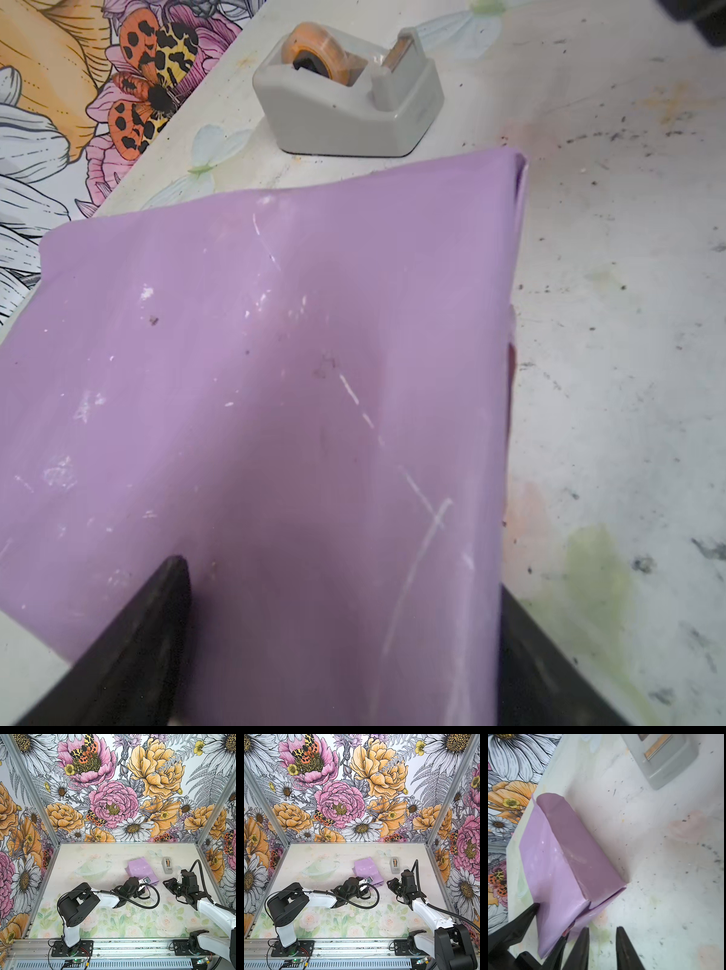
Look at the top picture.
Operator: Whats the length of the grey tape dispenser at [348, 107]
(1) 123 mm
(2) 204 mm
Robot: (1)
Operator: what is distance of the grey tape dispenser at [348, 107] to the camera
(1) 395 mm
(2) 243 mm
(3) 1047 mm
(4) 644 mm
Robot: (2)
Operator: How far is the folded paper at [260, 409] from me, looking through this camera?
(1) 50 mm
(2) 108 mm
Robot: (2)
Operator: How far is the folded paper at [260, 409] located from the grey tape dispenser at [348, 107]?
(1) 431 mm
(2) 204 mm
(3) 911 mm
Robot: (2)
